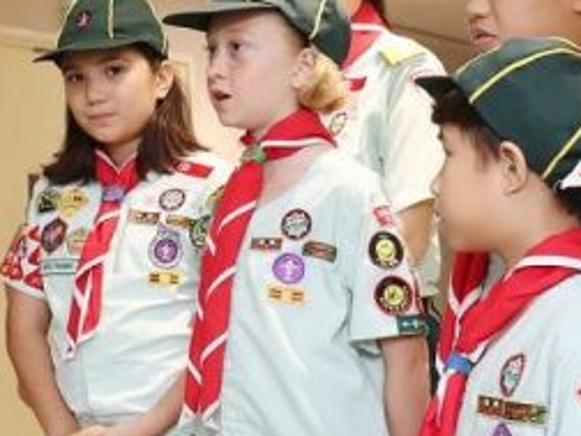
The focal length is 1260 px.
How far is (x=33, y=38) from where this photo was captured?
683 cm

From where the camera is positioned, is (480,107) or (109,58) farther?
(109,58)

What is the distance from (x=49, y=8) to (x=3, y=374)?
203 centimetres

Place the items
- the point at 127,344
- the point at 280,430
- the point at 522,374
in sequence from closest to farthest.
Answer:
the point at 522,374
the point at 280,430
the point at 127,344

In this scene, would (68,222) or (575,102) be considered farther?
(68,222)

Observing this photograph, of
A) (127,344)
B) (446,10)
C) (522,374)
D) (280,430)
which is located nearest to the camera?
(522,374)

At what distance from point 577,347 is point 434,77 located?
42cm

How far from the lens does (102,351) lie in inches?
83.6

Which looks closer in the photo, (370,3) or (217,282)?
(217,282)

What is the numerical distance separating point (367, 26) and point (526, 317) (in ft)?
3.04

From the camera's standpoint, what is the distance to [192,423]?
78.1 inches

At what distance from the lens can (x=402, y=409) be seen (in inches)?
70.8

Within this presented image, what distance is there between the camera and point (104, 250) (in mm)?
2151

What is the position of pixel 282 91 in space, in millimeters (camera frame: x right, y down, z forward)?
(-13, -195, 1937)

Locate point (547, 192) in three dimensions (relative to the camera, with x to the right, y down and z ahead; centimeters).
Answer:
(30, -3, 147)

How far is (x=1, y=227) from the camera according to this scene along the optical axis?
22.1 ft

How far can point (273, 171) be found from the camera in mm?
1945

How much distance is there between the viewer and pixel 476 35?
1753mm

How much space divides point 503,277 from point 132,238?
2.83 ft

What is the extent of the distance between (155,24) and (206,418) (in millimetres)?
800

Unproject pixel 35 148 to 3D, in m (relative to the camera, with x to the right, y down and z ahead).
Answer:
(-1.41, -0.38, 6.93)

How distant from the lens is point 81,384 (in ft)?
7.02

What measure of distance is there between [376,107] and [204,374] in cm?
55
